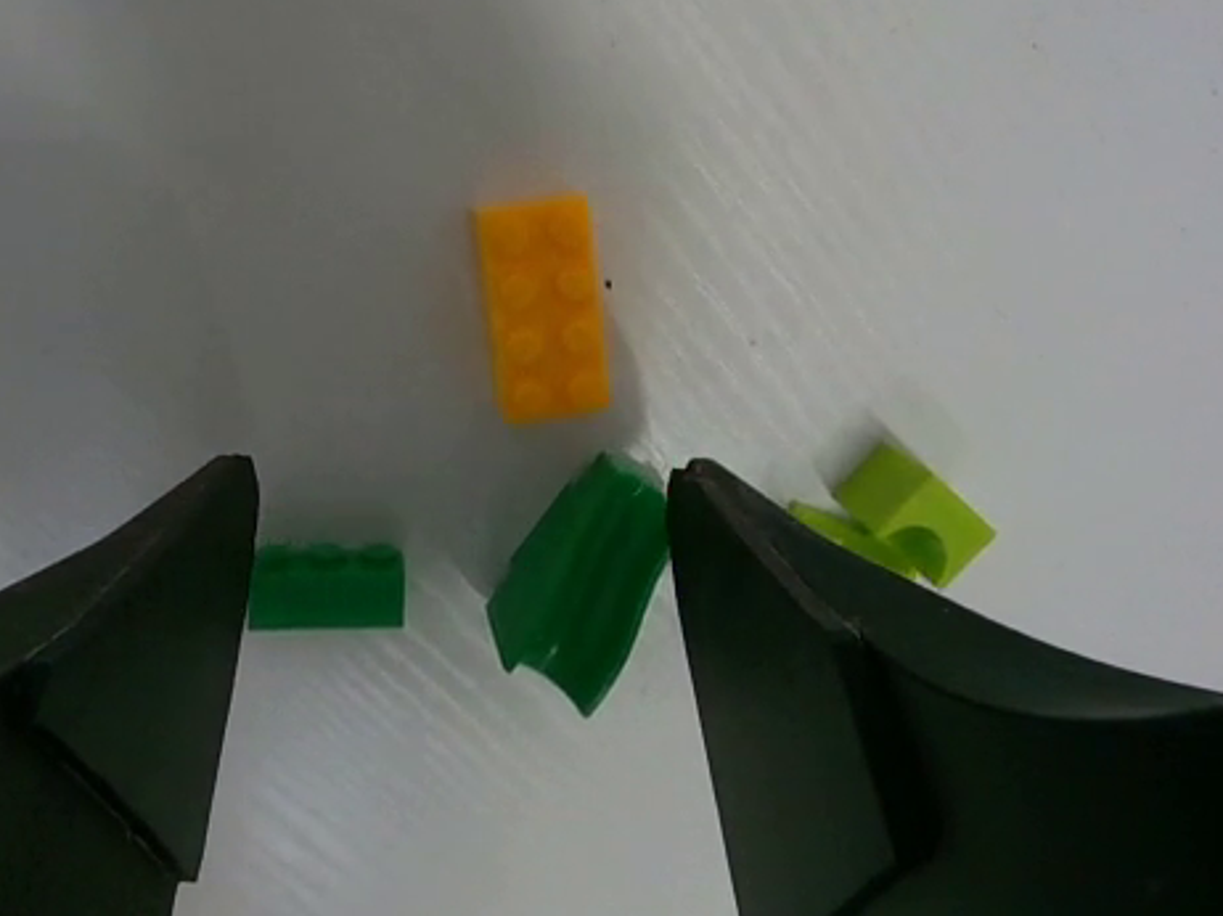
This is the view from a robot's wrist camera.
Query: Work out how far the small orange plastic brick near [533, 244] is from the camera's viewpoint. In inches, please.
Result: Maybe 5.9 in.
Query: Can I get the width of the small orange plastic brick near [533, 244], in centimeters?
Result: Something like 1.7 cm.
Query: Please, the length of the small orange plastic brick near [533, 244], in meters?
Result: That's around 0.032 m.
